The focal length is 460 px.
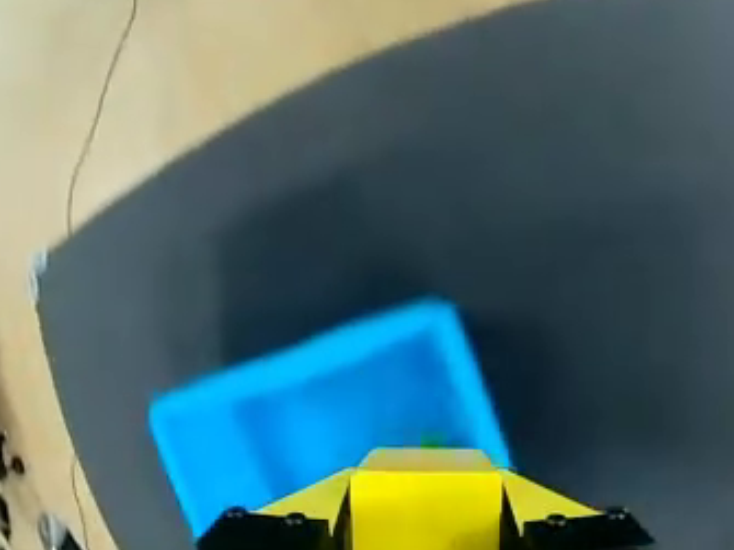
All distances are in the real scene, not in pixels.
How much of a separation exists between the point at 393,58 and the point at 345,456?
24.6cm

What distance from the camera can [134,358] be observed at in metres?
0.309

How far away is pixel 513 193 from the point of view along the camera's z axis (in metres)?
0.245

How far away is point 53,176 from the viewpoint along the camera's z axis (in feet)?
4.500

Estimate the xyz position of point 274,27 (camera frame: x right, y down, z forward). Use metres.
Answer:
(-0.278, -0.701, 1.162)

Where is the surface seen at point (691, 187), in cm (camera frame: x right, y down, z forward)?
(18.6, -5.5, 21.7)

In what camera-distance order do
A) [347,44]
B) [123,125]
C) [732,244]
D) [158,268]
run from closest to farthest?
[732,244]
[158,268]
[347,44]
[123,125]

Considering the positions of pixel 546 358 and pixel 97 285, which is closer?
pixel 546 358

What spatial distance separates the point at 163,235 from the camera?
306 mm

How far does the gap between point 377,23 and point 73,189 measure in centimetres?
111.6

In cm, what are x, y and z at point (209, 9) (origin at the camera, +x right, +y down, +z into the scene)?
(-51.9, -83.2, 122.5)

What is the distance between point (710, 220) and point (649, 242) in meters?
0.045

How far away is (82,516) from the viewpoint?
53.69 inches

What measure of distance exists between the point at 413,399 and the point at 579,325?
0.334 feet

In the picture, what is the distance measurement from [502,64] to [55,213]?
162.6cm

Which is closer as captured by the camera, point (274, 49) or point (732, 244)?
point (732, 244)

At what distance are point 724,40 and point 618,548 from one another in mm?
320

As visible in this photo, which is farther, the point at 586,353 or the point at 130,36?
the point at 130,36

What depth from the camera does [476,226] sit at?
0.250 metres

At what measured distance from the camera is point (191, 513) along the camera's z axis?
21.1 centimetres

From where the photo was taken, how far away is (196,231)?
0.298 meters

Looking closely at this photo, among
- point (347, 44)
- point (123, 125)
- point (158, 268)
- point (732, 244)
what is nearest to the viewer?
point (732, 244)

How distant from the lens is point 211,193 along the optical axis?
0.296m
